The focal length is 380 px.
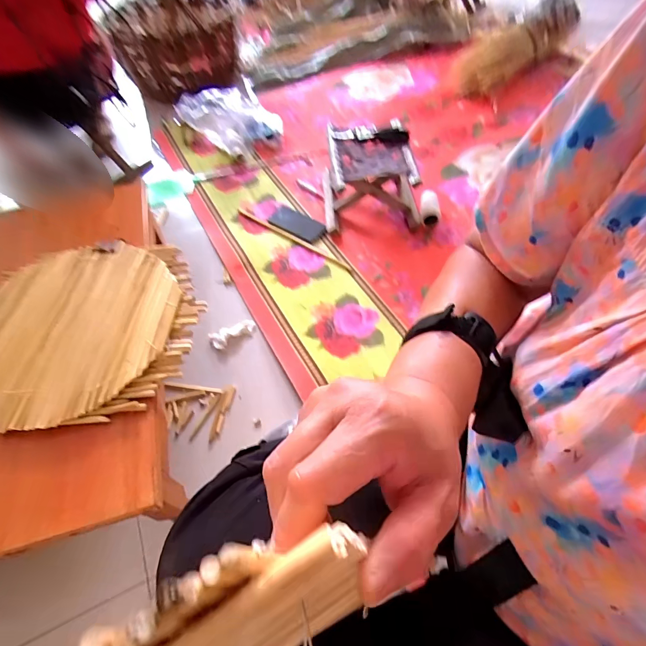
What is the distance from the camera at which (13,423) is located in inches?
20.45

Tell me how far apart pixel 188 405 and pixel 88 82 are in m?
0.846

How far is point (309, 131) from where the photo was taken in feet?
4.389

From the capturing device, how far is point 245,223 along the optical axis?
107.6 centimetres

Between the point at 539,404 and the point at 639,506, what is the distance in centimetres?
7.2

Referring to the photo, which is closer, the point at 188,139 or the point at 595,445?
the point at 595,445

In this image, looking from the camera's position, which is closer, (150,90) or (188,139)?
(188,139)

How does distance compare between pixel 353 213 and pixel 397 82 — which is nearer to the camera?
pixel 353 213

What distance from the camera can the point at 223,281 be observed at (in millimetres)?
972

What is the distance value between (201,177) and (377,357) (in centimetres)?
82.7

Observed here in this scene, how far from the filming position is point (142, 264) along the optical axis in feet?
2.258

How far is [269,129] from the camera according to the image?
124.7 cm

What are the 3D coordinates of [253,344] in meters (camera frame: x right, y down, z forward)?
(-0.157, 0.050, 0.866)

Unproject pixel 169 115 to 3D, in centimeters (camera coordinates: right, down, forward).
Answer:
(-53.7, -72.9, 133.2)

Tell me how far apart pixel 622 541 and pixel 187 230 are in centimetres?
108.5

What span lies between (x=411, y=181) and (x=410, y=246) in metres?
0.165

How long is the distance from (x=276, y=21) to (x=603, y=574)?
6.699ft

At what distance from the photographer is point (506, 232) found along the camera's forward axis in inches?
10.77

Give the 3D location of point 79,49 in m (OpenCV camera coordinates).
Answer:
(-0.574, -0.646, 0.895)

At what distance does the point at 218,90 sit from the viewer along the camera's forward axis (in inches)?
44.24

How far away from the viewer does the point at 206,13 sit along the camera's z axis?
1509 mm

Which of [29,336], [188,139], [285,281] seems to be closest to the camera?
[29,336]

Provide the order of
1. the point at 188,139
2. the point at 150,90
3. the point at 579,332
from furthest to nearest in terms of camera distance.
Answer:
the point at 150,90 → the point at 188,139 → the point at 579,332
